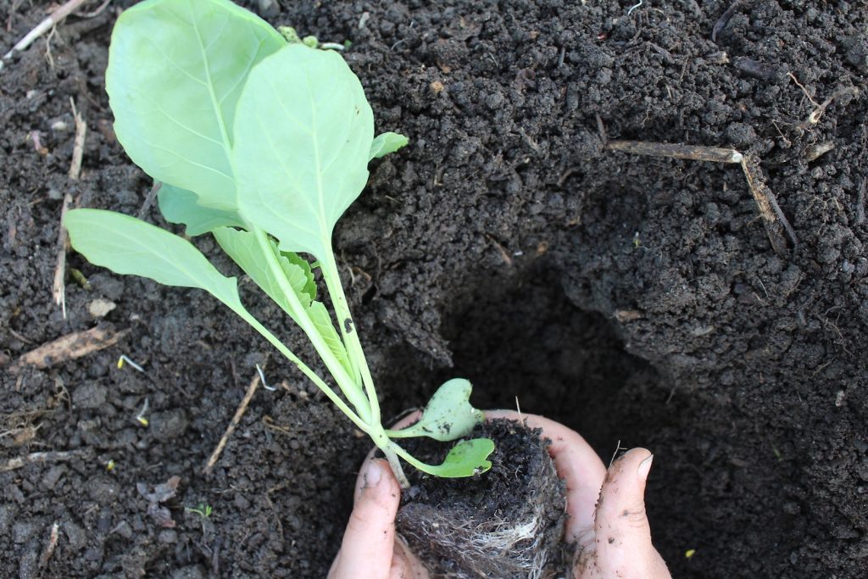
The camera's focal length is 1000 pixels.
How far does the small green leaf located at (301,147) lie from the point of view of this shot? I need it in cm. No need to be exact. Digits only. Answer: 38
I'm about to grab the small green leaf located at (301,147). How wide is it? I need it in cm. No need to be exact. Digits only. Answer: 5
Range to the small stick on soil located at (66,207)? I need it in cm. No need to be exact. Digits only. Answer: 49
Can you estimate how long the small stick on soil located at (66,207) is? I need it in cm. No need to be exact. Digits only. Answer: 11
